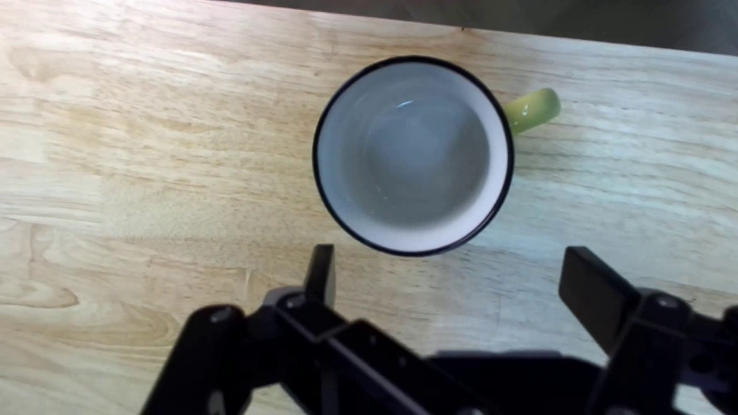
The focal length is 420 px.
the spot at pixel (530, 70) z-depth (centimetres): 27
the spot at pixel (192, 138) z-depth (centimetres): 31
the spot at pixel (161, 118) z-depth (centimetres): 32
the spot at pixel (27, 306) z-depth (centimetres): 37
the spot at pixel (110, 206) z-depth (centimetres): 33
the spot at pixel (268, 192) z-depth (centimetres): 31
